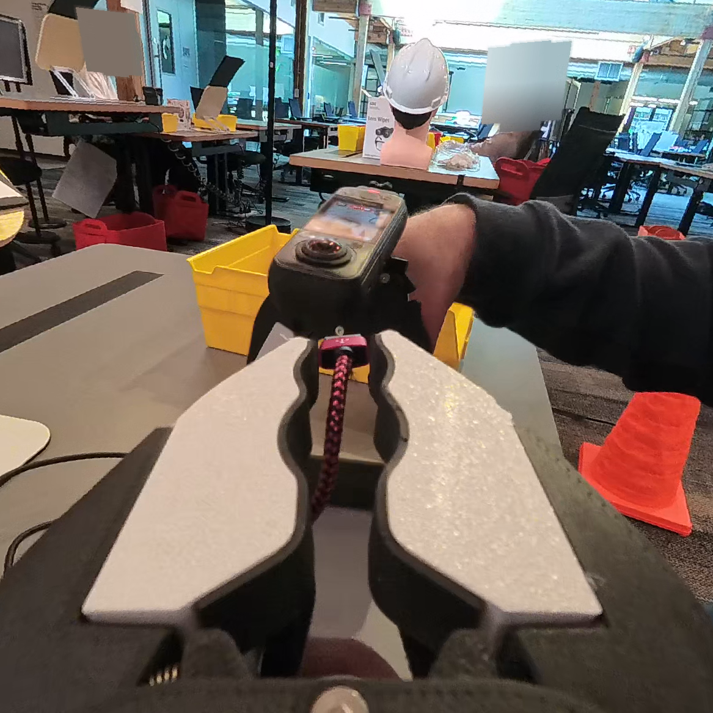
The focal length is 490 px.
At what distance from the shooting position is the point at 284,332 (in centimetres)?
31.0

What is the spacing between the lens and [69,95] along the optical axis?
2442 millimetres

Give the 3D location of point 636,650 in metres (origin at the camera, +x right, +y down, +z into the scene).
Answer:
(0.033, 0.035, 0.058)

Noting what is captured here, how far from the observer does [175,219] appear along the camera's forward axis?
3.46 metres

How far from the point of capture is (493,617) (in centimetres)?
6.1

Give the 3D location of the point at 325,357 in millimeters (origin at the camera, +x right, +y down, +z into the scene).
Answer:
(-10, 1, 145)

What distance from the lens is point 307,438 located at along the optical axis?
10.5 centimetres

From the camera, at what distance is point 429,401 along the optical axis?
0.328ft

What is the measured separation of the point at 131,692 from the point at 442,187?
1889mm

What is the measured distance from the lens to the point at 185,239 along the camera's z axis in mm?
3608

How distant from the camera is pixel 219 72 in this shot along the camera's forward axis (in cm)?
344.3

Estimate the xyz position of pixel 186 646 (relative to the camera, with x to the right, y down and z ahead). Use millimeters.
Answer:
(-21, 36, 58)

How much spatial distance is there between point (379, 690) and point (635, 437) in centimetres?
154.5

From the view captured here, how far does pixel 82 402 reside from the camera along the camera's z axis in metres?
0.44
